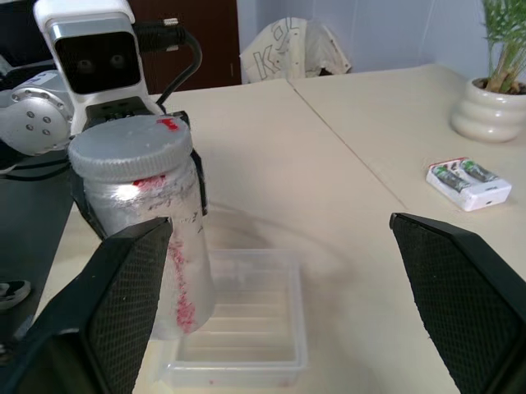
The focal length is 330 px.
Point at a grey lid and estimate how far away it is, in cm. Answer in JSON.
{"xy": [128, 149], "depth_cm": 13.3}
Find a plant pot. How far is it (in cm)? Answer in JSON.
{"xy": [486, 116], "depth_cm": 52.2}
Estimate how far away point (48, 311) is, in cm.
5.8
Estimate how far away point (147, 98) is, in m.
0.230
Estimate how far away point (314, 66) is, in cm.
118.8
